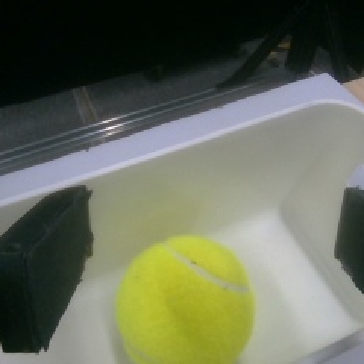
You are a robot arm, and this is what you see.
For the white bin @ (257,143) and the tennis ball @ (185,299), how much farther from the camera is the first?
By about 2.9 cm.
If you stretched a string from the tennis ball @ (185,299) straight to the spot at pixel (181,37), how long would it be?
roughly 117.0 cm
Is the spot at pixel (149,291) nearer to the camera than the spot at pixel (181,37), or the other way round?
The spot at pixel (149,291) is nearer the lens.
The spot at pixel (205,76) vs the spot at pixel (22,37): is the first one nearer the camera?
No
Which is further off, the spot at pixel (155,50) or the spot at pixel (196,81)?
The spot at pixel (196,81) is further.
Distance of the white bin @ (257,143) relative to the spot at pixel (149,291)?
It comes to 8.8 cm.
